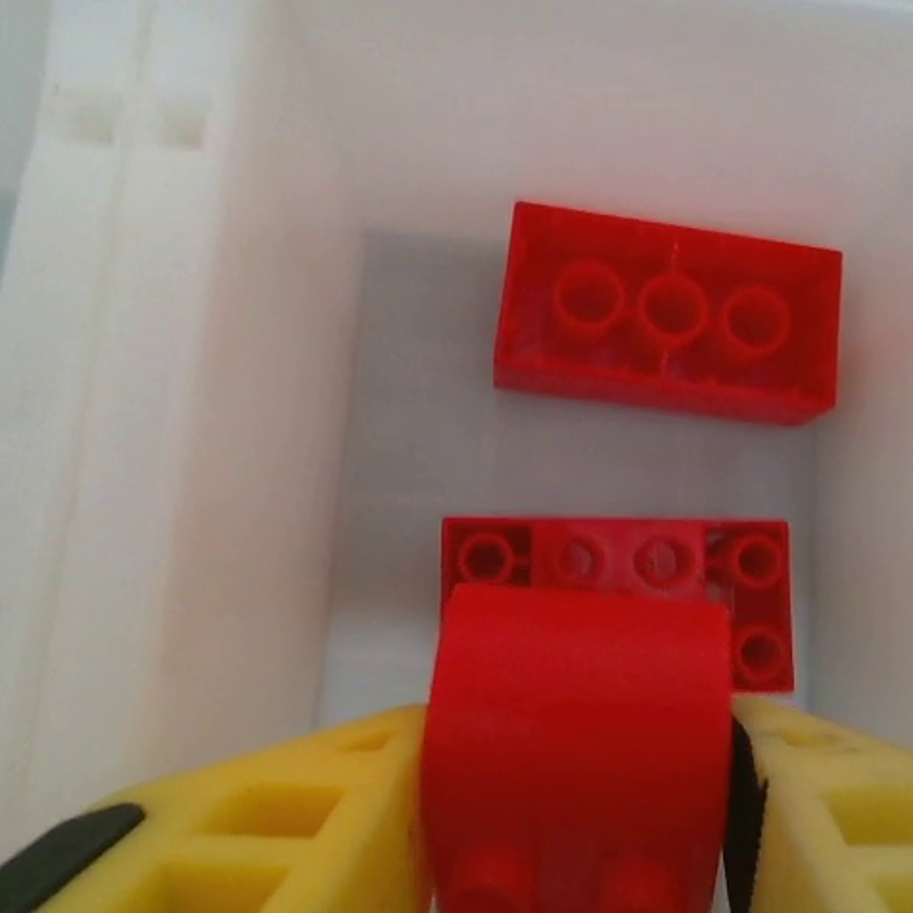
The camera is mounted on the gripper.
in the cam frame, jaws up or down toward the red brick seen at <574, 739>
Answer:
up
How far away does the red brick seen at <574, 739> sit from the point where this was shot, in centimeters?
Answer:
7.5
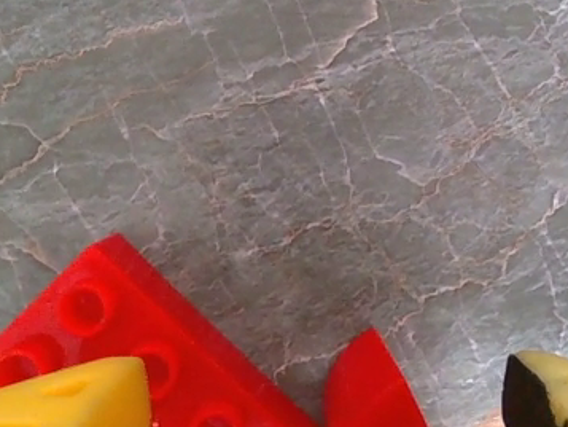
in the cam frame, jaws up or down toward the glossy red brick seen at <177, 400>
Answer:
down
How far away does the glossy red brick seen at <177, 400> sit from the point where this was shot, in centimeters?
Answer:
11.2
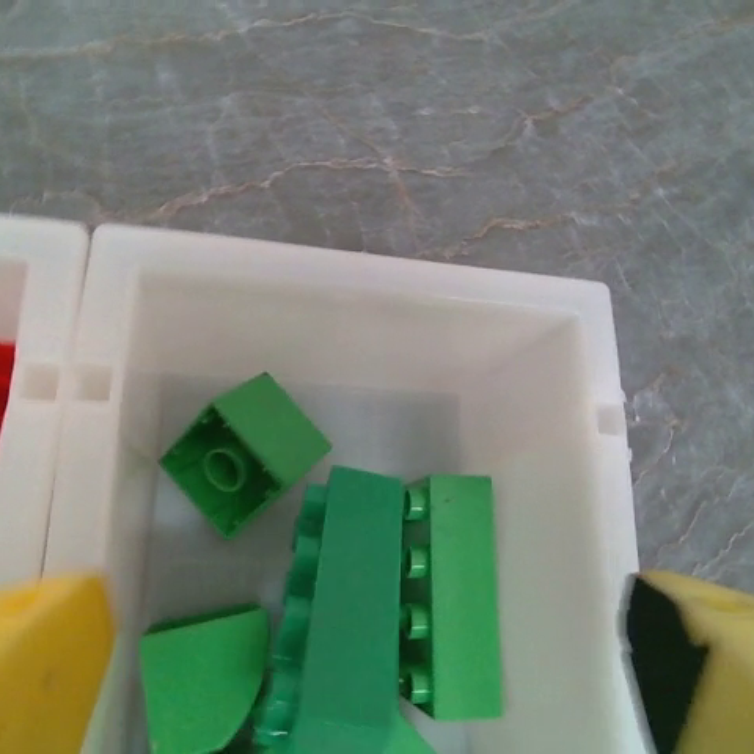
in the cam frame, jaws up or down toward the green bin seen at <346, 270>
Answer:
up
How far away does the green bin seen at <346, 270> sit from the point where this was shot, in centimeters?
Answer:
13.6
